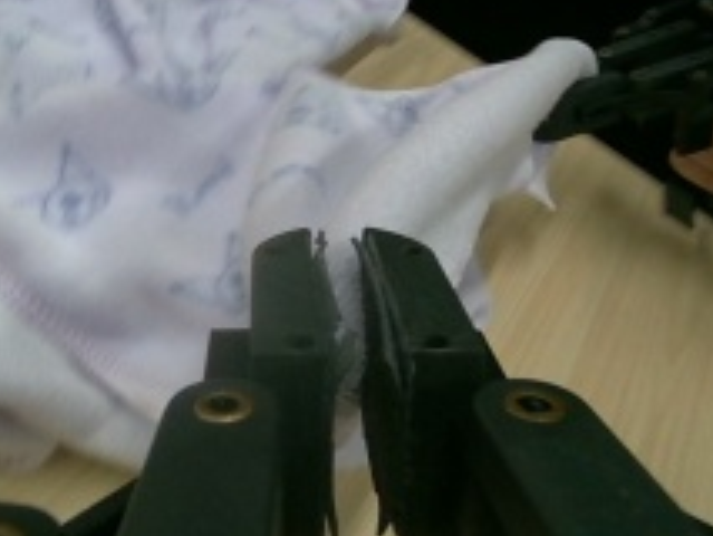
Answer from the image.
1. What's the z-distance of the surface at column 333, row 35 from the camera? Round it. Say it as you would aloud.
Fifteen inches
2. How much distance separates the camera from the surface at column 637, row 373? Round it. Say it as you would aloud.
Thirteen inches
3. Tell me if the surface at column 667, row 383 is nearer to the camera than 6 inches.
No
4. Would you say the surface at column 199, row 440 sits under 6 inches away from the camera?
Yes
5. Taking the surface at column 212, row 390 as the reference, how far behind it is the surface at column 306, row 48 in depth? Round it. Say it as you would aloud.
Eleven inches
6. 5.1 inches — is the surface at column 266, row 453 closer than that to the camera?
Yes
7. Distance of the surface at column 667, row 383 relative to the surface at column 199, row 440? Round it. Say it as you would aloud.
Twelve inches
